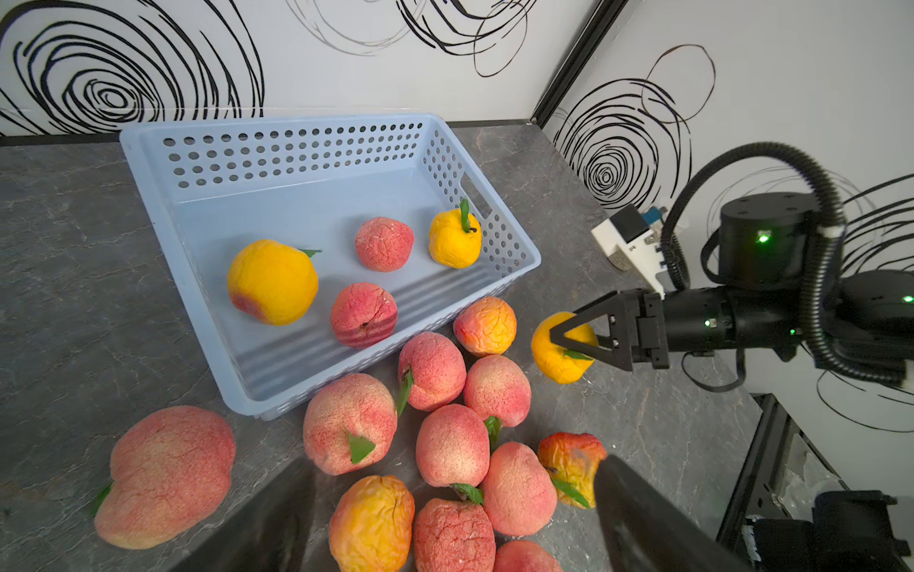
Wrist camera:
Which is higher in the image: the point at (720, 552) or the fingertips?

The fingertips are higher in the image.

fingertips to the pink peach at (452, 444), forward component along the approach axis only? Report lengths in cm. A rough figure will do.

The pink peach at (452, 444): 12 cm.

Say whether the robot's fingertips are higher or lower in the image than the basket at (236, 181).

The robot's fingertips are lower in the image.

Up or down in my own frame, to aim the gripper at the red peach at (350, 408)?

Move down.

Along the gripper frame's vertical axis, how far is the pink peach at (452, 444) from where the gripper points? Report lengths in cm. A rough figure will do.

Move 14 cm down.

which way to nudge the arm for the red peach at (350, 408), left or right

Looks like left.

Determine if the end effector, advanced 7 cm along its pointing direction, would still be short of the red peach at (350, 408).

Yep.

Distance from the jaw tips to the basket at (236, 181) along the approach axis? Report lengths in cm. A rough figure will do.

30 cm more.

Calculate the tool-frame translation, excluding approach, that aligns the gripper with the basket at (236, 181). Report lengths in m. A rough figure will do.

The gripper should go 0.24 m left and 0.03 m up.

